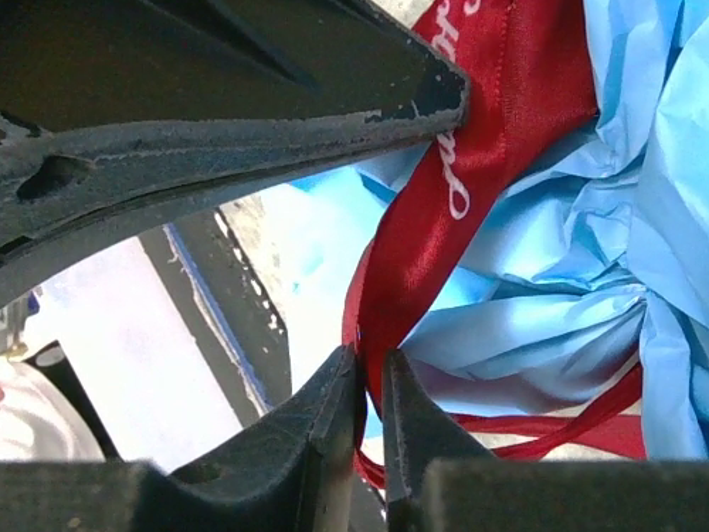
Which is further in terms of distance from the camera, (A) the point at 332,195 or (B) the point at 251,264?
(B) the point at 251,264

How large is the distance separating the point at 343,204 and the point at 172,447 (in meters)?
0.45

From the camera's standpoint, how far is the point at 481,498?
31 mm

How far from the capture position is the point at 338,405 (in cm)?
10.6

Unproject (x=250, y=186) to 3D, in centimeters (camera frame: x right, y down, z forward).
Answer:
(-1.8, -1.4, 11.2)

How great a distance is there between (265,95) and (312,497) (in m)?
0.06

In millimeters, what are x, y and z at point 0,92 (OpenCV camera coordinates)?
(-47, -23, 85)

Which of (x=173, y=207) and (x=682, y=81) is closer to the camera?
(x=682, y=81)

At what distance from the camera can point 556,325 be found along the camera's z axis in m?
0.14

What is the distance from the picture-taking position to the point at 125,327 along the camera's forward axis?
0.56m

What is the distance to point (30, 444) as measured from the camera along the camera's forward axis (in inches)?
36.14

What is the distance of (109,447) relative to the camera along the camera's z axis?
97.5 cm

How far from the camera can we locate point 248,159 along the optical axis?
0.10 metres

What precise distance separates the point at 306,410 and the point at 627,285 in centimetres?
7.2

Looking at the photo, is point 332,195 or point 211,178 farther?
point 332,195

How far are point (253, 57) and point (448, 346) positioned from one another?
3.37 inches

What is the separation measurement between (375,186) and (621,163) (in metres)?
0.08

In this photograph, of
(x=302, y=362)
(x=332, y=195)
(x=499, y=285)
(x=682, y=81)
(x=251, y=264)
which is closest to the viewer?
(x=682, y=81)

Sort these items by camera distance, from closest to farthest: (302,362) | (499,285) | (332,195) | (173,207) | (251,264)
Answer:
(173,207), (499,285), (332,195), (302,362), (251,264)

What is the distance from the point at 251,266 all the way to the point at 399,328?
0.691 ft

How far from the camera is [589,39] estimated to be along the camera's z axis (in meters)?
0.11

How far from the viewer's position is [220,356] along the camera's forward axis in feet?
1.35

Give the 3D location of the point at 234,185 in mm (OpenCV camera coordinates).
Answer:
(-21, -14, 108)
